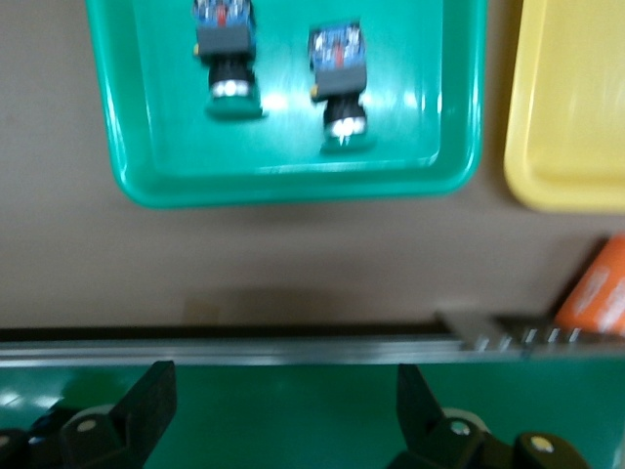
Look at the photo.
- gripper translation to the green tray at pixel (177, 156): Left 90 mm, then up 104 mm, then forward 128 mm
- the yellow tray at pixel (564, 147) left-right relation to gripper: Right
- vertical aim offset for the yellow tray at pixel (564, 147), gripper frame: Up 111 mm
- the yellow tray at pixel (564, 147) along-axis offset from the fingertips: 121 mm
